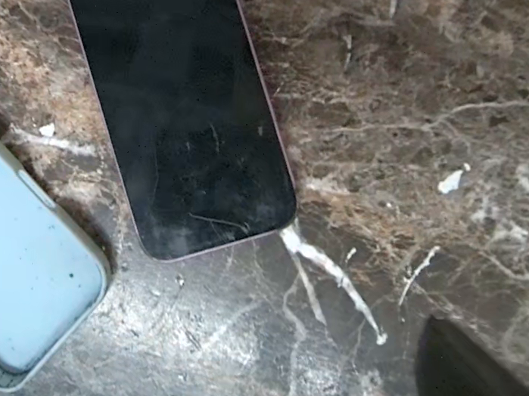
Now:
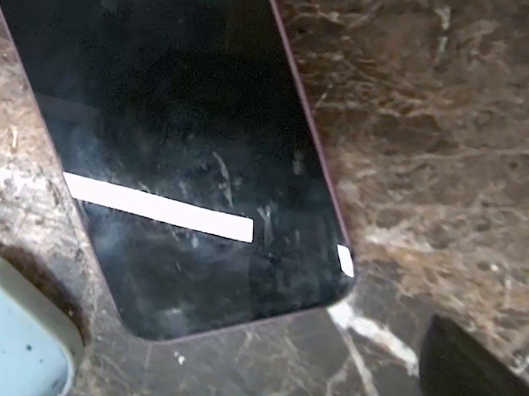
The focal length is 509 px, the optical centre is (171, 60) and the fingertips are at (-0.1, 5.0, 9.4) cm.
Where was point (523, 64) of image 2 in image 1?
[395, 70]
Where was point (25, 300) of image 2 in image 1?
[74, 235]
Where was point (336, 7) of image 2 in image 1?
[284, 34]
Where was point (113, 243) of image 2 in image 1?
[140, 187]
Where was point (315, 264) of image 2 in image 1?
[273, 197]
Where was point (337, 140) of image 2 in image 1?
[287, 119]
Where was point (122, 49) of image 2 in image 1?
[152, 56]
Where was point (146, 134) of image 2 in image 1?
[165, 110]
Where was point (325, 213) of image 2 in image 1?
[279, 162]
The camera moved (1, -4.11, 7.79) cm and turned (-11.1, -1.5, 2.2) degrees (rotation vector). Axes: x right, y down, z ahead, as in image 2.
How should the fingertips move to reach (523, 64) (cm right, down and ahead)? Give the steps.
In image 1: (395, 70)
Lens distortion: small
With the camera's turn undone = (395, 70) rotated by (11.1, 1.5, -2.2) degrees = (413, -39)
Disparity in x = 413 − 523 = -110 px
Pixels from centre = 413 − 171 = 242 px
Depth = (focal length × move right − pixels from centre × move ahead) ÷ disparity = (509 × 1 − 242 × 7.79) ÷ (-110) = (509 − 1885.18) ÷ (-110) = -1376.18 ÷ (-110) = 12.5 cm
Right of the camera = (x − centre x) × depth ÷ focal length = (523 − 171) × 12.5 ÷ 509 = 8.6 cm
Down from the camera = (y − centre y) × depth ÷ focal length = (64 − 60) × 12.5 ÷ 509 = 0.1 cm
Offset = (right, down, depth) − fingertips = (8.6, 0.1, 12.5) − (-0.1, 5.0, 9.4) = (8.7, -4.9, 3.1) cm
Between the fingers? no
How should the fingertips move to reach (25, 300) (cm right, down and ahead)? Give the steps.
In image 1: (74, 235)
Lens distortion: small
With the camera's turn undone = (74, 235) rotated by (11.1, 1.5, -2.2) degrees = (96, 133)
Disparity in y = 133 − 300 = -167 px
Pixels from centre = 133 − 60 = 73 px
Depth = (focal length × move down − pixels from centre × move ahead) ÷ disparity = (509 × (-4.11) − 73 × 7.79) ÷ (-167) = (-2091.99 − 568.67) ÷ (-167) = -2660.66 ÷ (-167) = 15.9 cm
Right of the camera ≈ -4.6 cm
Down from the camera ≈ 7.0 cm
Offset = (right, down, depth) − fingertips = (-4.6, 7.0, 15.9) − (-0.1, 5.0, 9.4) = (-4.5, 2.0, 6.5) cm
Between the fingers? no
